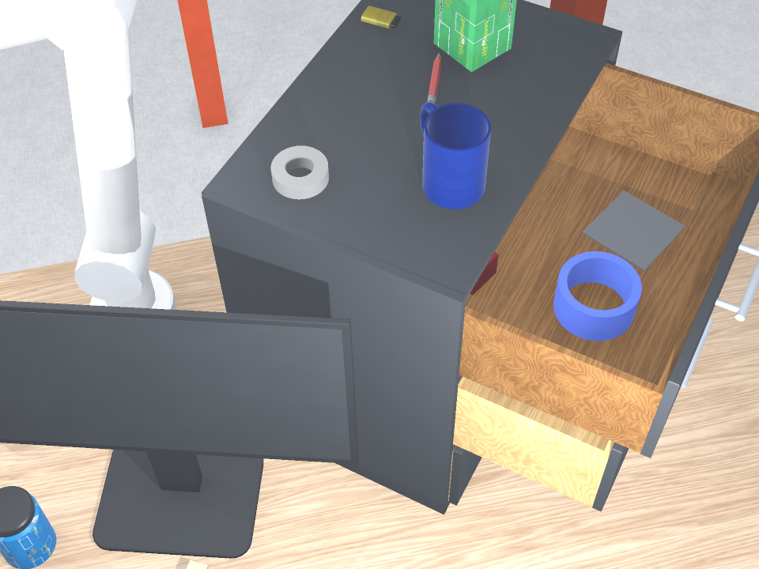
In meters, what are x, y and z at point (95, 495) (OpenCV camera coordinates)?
(-0.402, 0.299, 1.527)

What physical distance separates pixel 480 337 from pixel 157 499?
1.958 feet

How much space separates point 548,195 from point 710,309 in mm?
348

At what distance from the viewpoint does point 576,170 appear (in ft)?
4.687

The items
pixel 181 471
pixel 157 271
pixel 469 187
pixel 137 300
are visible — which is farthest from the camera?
pixel 157 271

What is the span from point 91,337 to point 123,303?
44.3 centimetres

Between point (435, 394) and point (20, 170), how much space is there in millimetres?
2181

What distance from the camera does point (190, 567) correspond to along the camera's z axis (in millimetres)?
1435

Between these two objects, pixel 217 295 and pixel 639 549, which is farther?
pixel 217 295

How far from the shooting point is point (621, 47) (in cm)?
338.4

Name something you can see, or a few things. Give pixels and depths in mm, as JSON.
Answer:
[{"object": "pencil", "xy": [435, 79], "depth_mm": 1289}, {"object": "tile", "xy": [633, 230], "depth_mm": 1362}]

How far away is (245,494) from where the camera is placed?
151.5 centimetres

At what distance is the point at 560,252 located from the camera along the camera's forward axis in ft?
4.415

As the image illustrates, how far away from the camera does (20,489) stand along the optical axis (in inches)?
55.35

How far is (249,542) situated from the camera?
1.472 m

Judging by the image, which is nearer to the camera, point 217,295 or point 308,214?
point 308,214

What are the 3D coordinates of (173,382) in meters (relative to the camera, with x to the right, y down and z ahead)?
(-0.240, 0.114, 1.262)

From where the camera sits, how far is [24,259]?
2901mm
